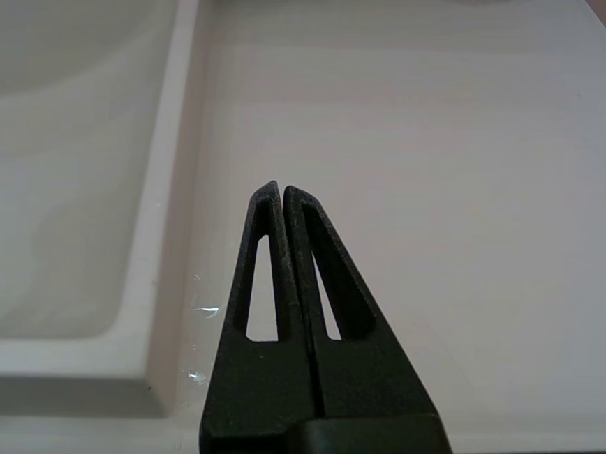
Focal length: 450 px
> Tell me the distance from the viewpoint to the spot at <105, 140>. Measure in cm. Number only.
34.0
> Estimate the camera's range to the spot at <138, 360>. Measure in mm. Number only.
188
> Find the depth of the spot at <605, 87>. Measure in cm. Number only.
39.7
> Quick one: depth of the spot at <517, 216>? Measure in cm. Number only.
31.5
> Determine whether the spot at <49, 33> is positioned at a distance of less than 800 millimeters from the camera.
yes
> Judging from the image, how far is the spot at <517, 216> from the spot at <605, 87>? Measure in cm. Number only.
17.4
